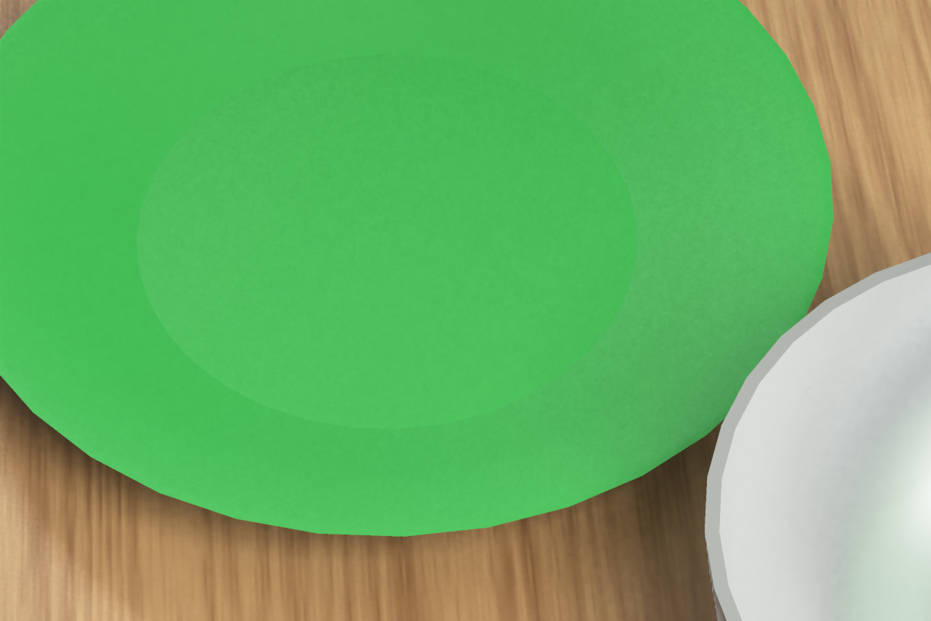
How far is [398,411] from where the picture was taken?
0.746m

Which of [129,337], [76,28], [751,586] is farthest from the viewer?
[76,28]

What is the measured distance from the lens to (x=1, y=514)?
28.76 inches

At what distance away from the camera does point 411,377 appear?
0.752m

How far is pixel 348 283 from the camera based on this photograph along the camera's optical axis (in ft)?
2.529

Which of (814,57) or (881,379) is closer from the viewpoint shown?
(881,379)

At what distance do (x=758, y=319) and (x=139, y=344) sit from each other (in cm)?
14.4

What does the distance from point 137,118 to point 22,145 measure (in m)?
0.033

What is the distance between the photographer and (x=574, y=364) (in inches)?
29.73

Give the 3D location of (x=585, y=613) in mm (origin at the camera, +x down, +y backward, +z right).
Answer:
(67, -714, 26)

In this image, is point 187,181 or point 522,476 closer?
point 522,476

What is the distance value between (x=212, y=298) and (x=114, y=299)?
0.076 feet

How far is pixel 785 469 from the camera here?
2.289ft

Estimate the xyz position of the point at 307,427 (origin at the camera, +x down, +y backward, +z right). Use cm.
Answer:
(2.7, -74.1, -3.6)

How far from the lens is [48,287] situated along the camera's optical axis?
756 mm

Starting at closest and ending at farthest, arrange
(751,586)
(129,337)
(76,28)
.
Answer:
(751,586), (129,337), (76,28)

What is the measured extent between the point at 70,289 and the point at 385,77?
10.6cm

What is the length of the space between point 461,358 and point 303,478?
5.7cm

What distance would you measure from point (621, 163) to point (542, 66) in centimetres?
3.7

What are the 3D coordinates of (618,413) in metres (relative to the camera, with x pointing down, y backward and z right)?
(0.023, -0.734, 0.035)

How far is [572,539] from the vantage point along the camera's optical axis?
728 mm

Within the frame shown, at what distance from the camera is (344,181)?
79.2 centimetres
